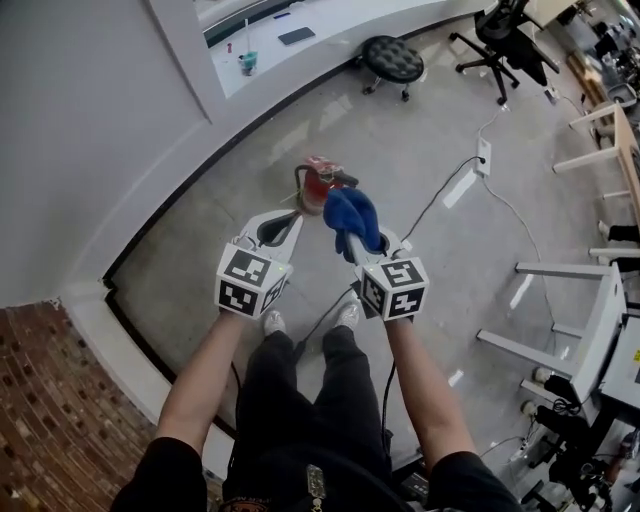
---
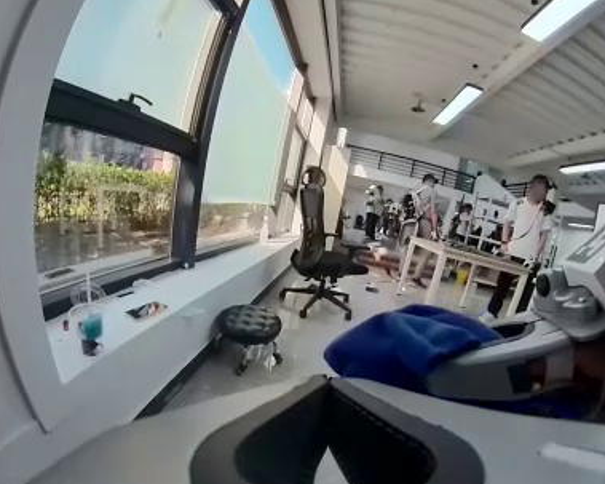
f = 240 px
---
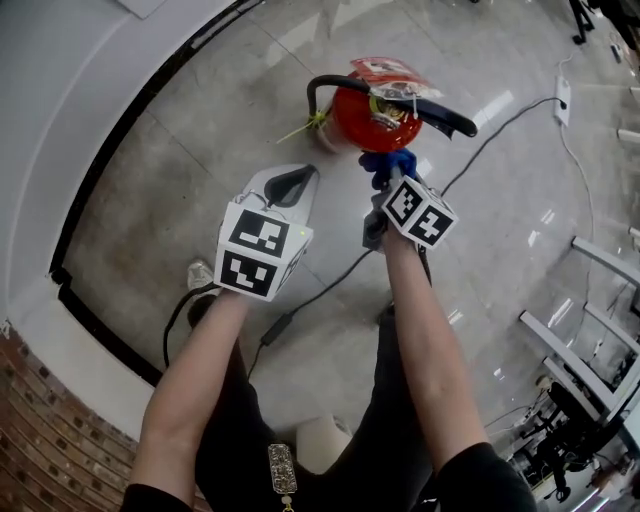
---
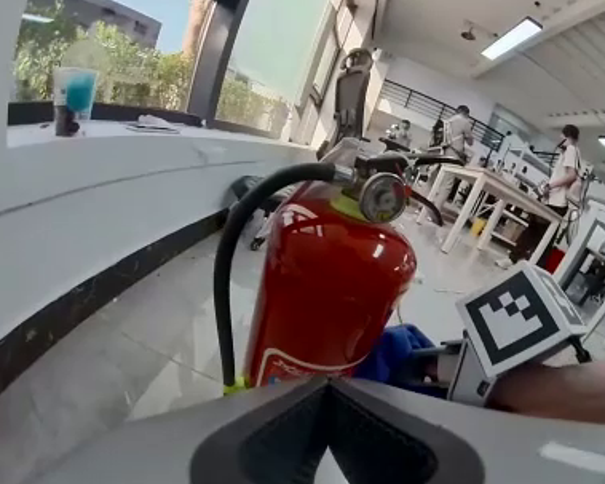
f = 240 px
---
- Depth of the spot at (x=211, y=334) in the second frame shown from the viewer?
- It's 1.16 m away.
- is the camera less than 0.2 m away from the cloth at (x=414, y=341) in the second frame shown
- yes
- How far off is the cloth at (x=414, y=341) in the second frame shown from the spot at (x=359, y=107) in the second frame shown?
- They're about 4.88 m apart.
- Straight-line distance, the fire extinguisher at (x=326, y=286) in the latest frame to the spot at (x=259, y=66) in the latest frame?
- Around 1.86 m.
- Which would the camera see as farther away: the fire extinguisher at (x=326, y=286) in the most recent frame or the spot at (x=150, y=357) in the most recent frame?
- I'd go with the spot at (x=150, y=357) in the most recent frame.
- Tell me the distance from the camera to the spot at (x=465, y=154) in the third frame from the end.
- Around 4.19 m.
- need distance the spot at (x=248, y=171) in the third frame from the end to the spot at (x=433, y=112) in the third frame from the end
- I'd say 3.43 m.
